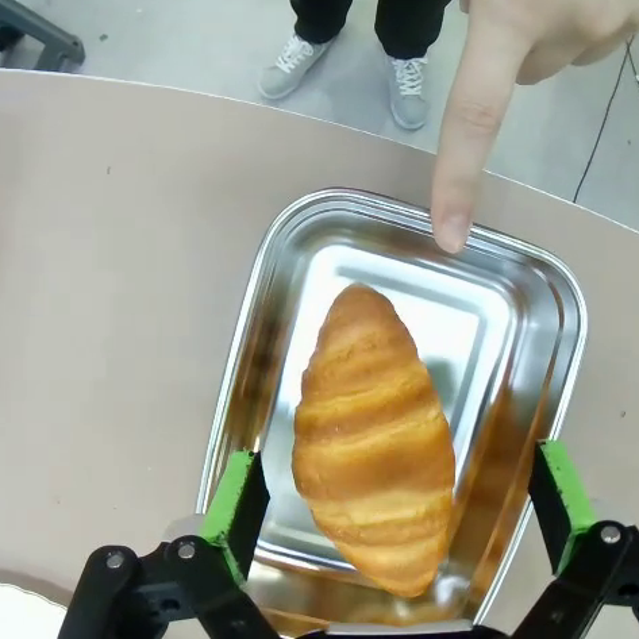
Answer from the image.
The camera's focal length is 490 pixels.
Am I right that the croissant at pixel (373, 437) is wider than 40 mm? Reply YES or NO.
YES

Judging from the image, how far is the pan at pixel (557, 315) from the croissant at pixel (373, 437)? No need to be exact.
approximately 89 mm

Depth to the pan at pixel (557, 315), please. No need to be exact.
approximately 191 mm

